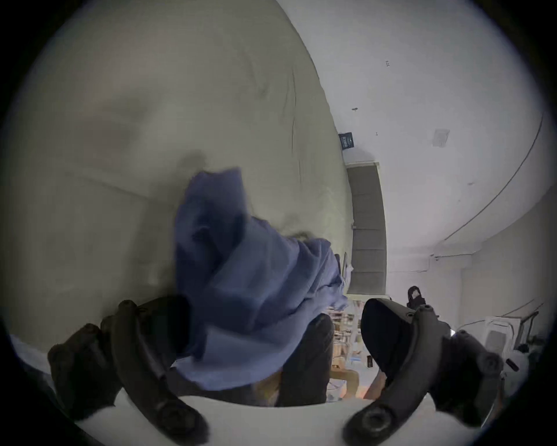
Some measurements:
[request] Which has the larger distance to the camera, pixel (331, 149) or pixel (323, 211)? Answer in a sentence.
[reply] The farther one is pixel (331, 149).
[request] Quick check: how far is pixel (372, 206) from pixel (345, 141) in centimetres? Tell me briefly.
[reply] Looks like 59.9 cm.
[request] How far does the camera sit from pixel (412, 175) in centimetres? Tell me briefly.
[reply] Estimated at 136.3 cm.
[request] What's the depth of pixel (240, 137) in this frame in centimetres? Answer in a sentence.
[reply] I'd say 15.0 cm.
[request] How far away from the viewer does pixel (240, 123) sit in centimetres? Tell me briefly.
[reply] Around 14.8 cm.
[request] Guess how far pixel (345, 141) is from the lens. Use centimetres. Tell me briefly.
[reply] About 122.6 cm.
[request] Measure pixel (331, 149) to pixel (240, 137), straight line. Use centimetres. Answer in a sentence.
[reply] It comes to 63.0 cm.
